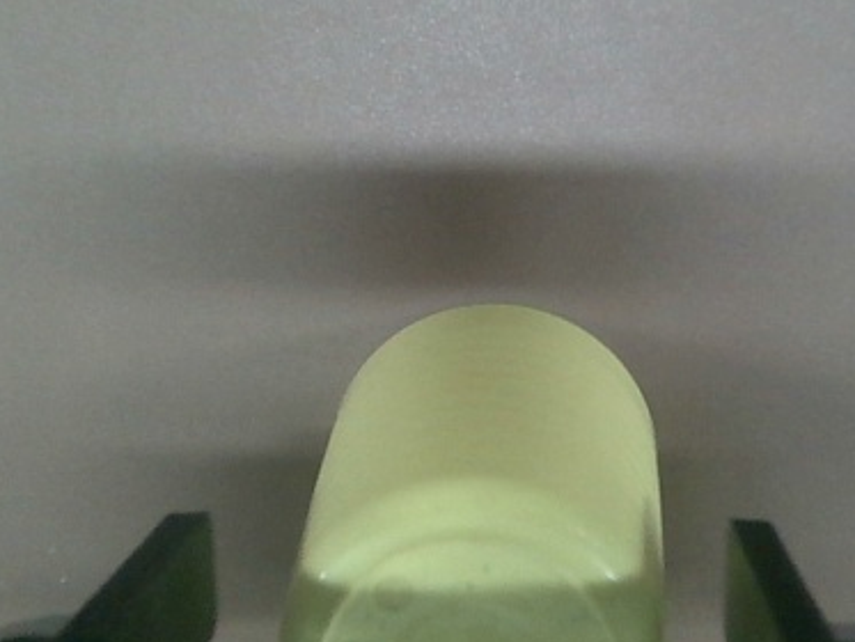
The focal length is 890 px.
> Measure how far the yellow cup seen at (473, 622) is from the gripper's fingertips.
4.2cm
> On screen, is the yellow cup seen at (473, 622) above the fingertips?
no
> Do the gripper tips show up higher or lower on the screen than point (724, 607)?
higher
